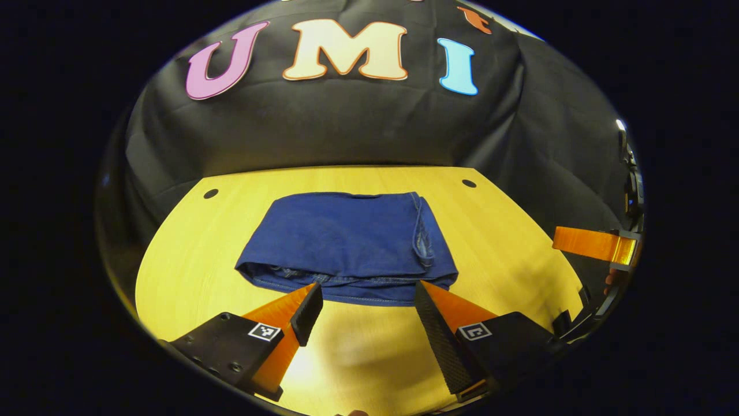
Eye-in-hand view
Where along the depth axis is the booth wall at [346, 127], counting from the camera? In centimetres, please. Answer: 46.3
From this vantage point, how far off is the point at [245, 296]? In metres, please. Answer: 0.204
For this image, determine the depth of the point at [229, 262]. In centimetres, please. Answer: 24.9
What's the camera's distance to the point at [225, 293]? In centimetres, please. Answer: 19.8
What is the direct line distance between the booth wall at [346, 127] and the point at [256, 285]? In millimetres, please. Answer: 474
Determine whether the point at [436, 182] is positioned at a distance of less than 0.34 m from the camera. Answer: no
